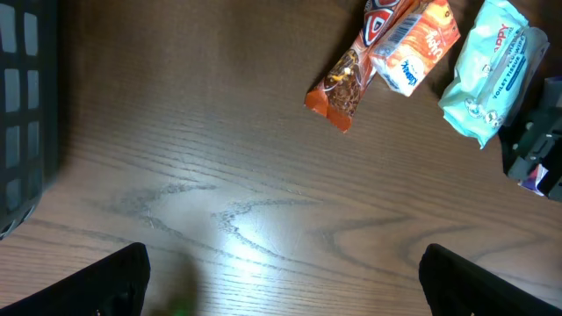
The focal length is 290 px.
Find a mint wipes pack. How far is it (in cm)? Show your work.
Pixel: (506, 45)
Edge pixels: (459, 57), (526, 89)
Size in the image = sqrt((526 - 459)**2 + (89 - 57)**2) = 74 px
Actual size ~ 6.6 cm
Distance from the camera = focal length * actual size / size in the image = 290 * 6.6 / 74 = 25.9 cm
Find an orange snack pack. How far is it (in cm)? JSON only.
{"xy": [416, 43], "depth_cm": 23.6}
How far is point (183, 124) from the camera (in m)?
0.267
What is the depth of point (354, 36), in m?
0.268
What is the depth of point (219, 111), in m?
0.268
